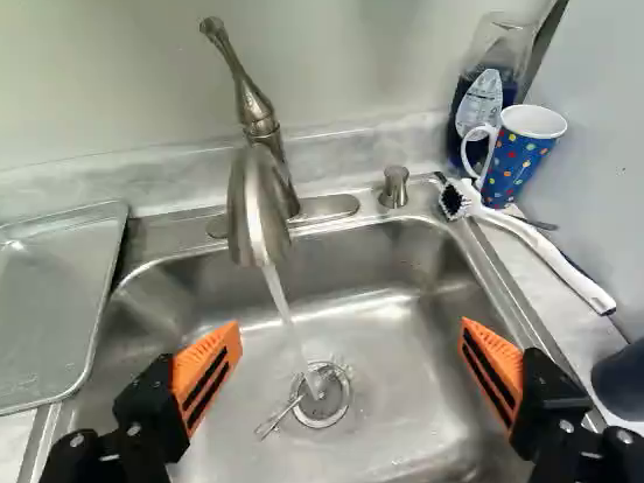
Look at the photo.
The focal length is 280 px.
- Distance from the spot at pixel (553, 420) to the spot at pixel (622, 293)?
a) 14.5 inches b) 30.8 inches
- a
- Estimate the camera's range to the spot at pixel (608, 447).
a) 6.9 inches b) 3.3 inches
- b
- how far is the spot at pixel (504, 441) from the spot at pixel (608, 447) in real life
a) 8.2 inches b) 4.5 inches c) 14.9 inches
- c
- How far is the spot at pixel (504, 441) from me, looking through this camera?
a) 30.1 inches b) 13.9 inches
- b
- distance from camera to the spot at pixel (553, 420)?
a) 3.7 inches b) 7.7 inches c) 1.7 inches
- a
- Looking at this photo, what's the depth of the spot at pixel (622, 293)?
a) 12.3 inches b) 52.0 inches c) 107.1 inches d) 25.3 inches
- a
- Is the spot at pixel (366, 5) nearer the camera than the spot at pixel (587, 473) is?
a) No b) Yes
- a
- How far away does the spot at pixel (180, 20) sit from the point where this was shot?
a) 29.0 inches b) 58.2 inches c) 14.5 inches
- c
